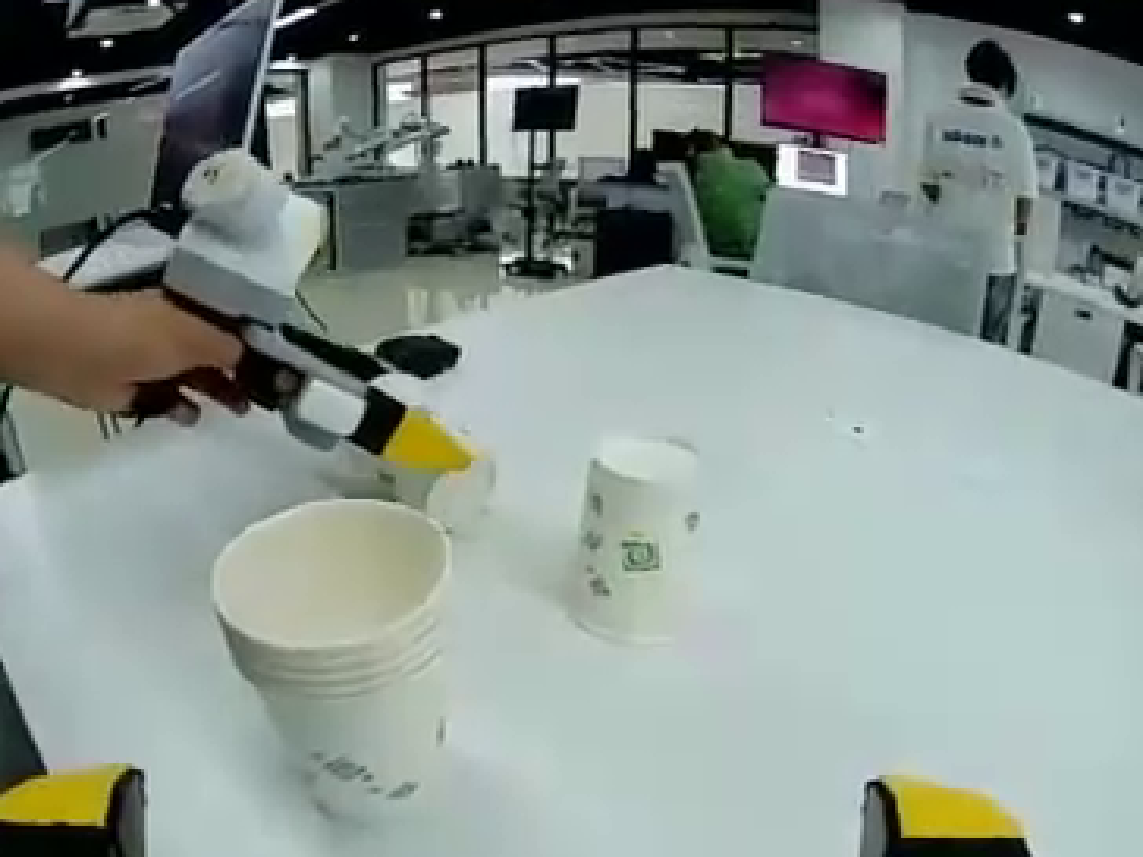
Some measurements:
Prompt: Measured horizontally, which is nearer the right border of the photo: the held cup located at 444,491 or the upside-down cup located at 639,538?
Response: The upside-down cup

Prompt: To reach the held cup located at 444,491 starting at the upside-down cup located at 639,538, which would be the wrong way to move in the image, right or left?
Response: Right

